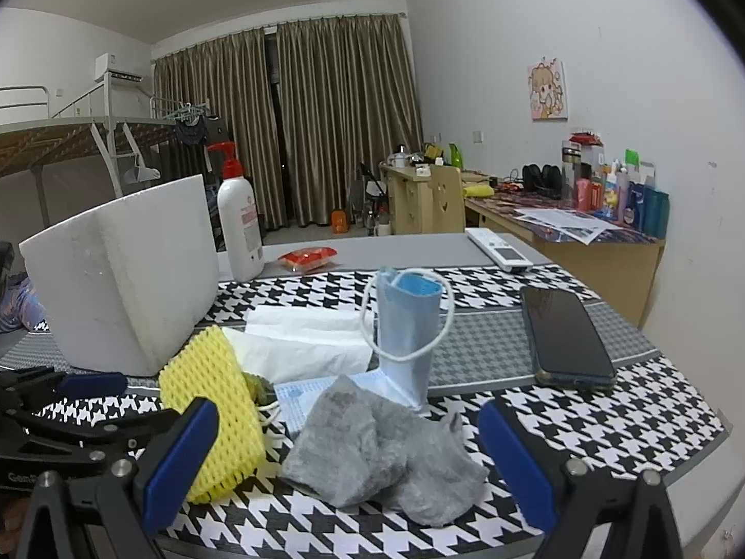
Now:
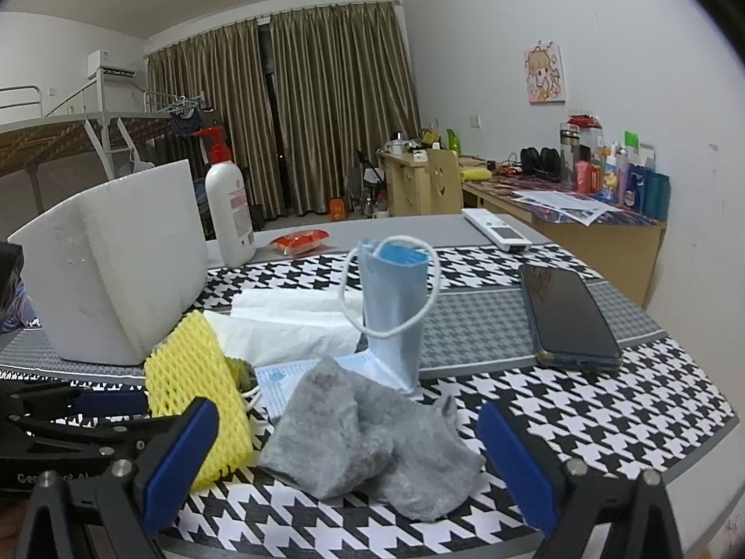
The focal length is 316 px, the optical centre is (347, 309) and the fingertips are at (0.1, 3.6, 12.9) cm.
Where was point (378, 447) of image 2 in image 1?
[394, 461]
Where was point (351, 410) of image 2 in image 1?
[371, 426]
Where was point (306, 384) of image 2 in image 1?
[325, 401]
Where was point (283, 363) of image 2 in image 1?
[300, 381]
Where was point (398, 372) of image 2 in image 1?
[408, 391]
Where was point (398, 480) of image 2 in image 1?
[410, 490]
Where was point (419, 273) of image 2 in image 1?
[433, 303]
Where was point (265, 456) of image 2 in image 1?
[286, 469]
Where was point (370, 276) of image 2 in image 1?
[387, 304]
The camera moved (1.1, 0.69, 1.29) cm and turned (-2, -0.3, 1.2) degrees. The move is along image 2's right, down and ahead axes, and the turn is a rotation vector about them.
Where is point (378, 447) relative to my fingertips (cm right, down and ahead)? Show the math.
Same point in image 1: (394, 461)
Lens distortion: too large to triangulate
Depth: about 12.7 cm
Right of the camera: about 1.3 cm
Down from the camera: about 6.0 cm
Offset = (right, down, depth) - fingertips = (1.3, 6.0, 12.7) - (0.1, 3.6, 12.9) = (1.2, 2.4, -0.2) cm
Between the fingers? no
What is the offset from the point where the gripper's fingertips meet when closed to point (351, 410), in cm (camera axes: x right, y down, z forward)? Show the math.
Same point in image 1: (371, 426)
Lens distortion: small
With the camera's turn undone = (371, 426) rotated by (2, 0.3, -1.2) degrees = (375, 413)
Shift in x = 375 - 351 = 24 px
Pixels from centre = 375 - 347 = 28 px
Depth = (focal length * move right - pixels from centre * move ahead) / shift = (316 * 1.1 - 28 * 1.29) / 24 = (347.6 - 36.12) / 24 = 311.48 / 24 = 13.0 cm
Right of the camera = (x - centre x) * depth / focal length = (351 - 347) * 13.0 / 316 = 0.2 cm
Down from the camera = (y - centre y) * depth / focal length = (410 - 309) * 13.0 / 316 = 4.2 cm
Offset = (right, down, depth) - fingertips = (0.2, 4.2, 13.0) - (0.1, 3.6, 12.9) = (0.1, 0.6, 0.1) cm
Between the fingers? yes
